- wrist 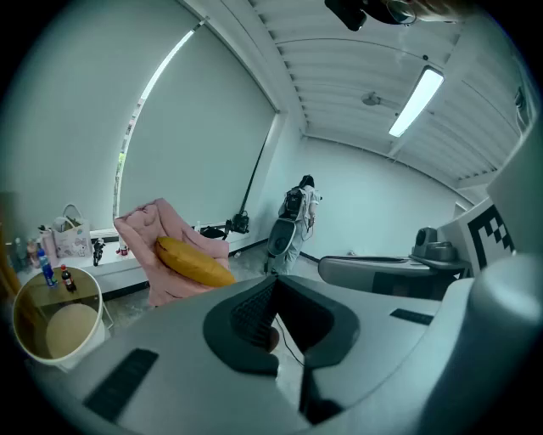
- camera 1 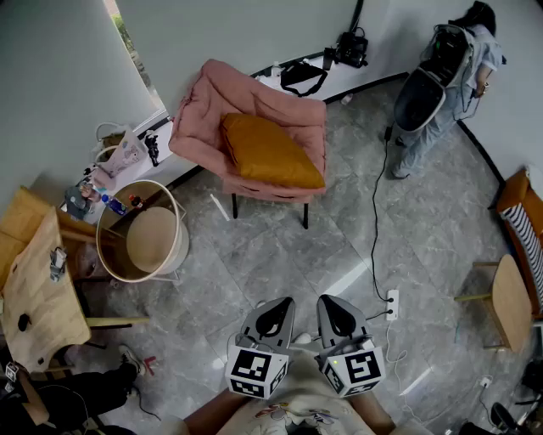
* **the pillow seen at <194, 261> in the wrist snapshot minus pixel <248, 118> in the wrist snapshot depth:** -3.0 ft.
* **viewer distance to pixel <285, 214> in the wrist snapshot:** 5.1 ft.
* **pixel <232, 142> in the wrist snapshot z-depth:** 4.6 ft.
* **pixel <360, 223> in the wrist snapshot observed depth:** 7.0 ft.
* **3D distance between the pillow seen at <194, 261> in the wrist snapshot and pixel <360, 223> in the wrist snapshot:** 8.5 ft.
